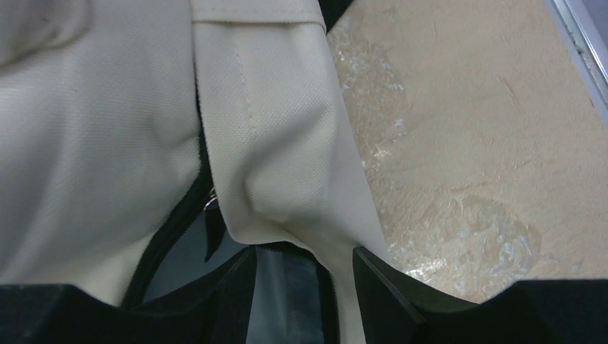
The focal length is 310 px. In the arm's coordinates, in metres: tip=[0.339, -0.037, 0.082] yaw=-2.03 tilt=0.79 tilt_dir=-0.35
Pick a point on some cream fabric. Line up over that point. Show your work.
Cream fabric: pixel (292, 189)
Spot straight below the gripper: (307, 247)
Offset right in the image ≈ -0.004 m
Offset up in the image ≈ 0.030 m
Image right, in the arm's axes = (cos(yaw), sin(yaw)) = (cos(-2.03), sin(-2.03)) = (-0.443, -0.896)
Image up, in the arm's axes = (-sin(yaw), cos(yaw)) = (0.896, -0.443)
Move = offset right * image right + offset up * image up = -0.004 * (-0.443, -0.896) + 0.030 * (0.896, -0.443) = (0.029, -0.010) m
Goal = tip + move = (0.339, -0.037) + (0.029, -0.010) = (0.368, -0.047) m
Distance to move = sqrt(0.029^2 + (-0.010)^2) = 0.031 m
Lined up before the move (within 0.02 m)? 0.031 >= 0.02, so no
